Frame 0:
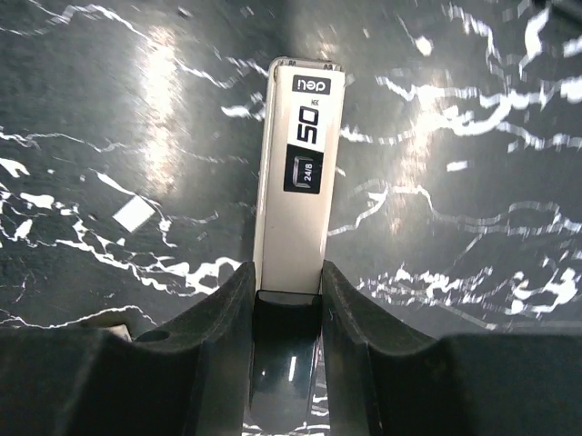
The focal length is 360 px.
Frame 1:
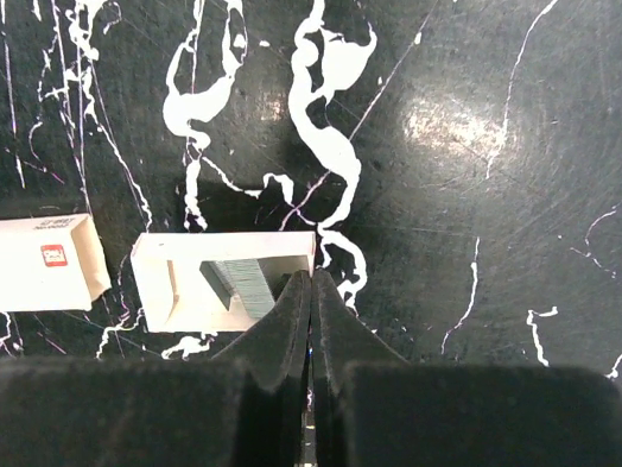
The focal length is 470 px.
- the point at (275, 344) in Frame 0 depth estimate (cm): 13.5
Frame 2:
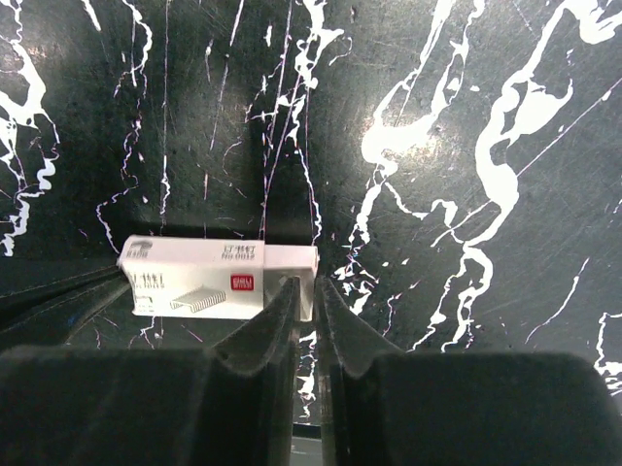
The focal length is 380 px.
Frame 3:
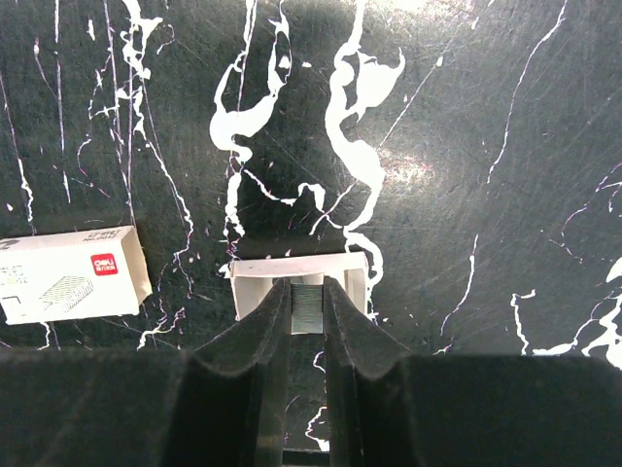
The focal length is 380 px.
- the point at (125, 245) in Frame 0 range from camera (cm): 18.6
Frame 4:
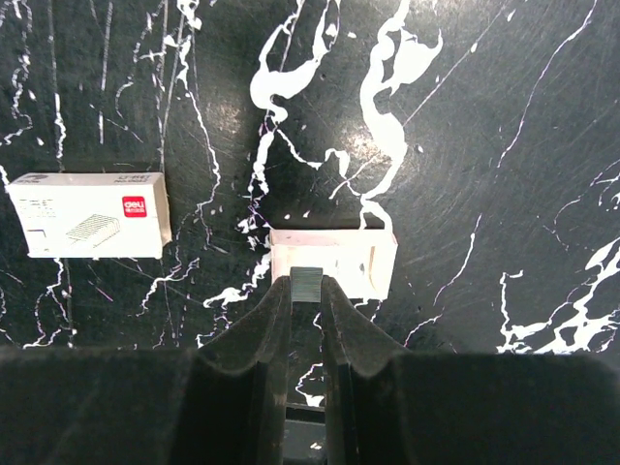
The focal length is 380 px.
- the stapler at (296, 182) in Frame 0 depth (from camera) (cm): 12.5
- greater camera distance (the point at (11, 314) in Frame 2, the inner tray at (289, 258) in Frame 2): inner tray at (289, 258) in Frame 2
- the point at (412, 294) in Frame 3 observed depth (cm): 17.0
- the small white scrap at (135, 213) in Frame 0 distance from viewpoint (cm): 17.9
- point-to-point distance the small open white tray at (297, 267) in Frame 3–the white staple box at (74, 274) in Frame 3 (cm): 8.2
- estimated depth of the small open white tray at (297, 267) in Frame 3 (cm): 15.0
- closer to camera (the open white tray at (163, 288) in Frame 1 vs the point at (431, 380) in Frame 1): point at (431, 380) in Frame 1
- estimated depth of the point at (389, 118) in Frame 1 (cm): 14.2
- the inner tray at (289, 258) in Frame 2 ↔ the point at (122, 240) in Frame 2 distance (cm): 6.9
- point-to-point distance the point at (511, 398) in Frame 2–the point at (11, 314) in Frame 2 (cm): 11.4
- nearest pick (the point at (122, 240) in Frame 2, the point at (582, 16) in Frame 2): point at (582, 16) in Frame 2
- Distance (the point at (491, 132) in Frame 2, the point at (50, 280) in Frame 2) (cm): 15.0
